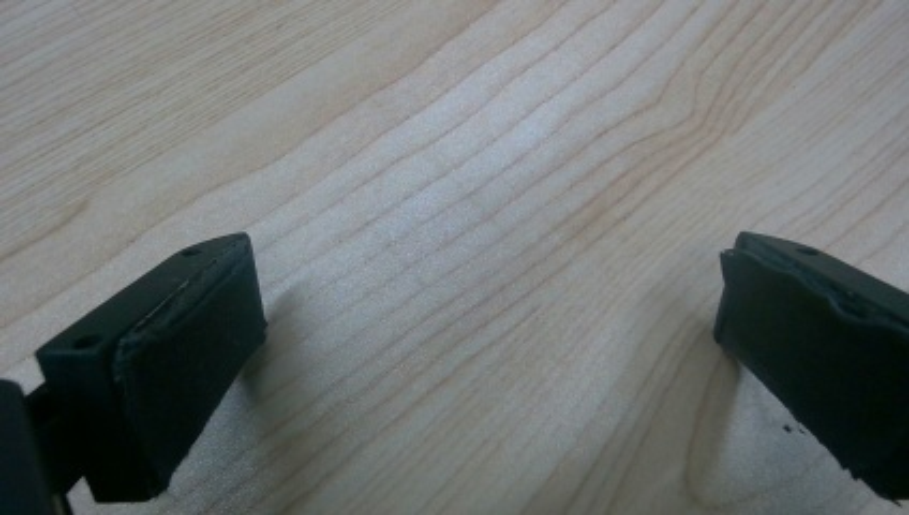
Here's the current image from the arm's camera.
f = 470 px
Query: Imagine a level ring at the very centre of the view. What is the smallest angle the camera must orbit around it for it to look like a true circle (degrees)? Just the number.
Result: 20
